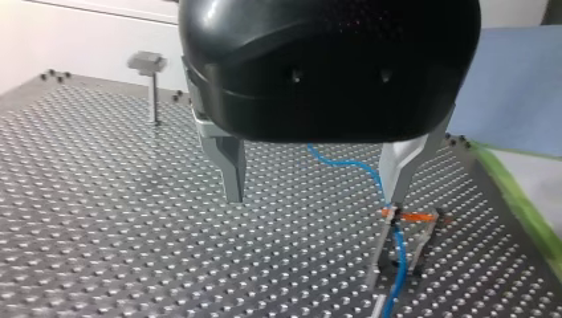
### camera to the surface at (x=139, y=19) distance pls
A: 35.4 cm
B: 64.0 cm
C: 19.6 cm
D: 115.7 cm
D: 115.7 cm

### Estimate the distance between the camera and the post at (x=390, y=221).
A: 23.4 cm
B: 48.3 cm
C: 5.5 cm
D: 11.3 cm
A: 23.4 cm

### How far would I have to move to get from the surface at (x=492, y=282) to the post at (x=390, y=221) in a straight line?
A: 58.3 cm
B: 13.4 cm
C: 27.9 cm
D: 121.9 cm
C: 27.9 cm

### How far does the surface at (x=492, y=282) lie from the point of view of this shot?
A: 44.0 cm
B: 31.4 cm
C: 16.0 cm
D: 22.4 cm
A: 44.0 cm

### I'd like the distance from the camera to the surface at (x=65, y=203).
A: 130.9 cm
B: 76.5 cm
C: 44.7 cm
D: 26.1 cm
C: 44.7 cm

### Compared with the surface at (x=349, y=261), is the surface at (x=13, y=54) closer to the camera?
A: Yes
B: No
B: No

